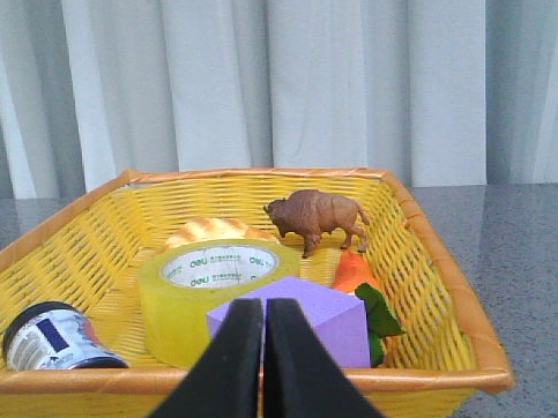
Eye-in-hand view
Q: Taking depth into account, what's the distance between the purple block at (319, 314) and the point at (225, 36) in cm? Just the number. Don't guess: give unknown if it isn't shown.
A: 52
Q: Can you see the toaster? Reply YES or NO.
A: NO
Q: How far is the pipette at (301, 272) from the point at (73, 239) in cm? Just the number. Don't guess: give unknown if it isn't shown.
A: unknown
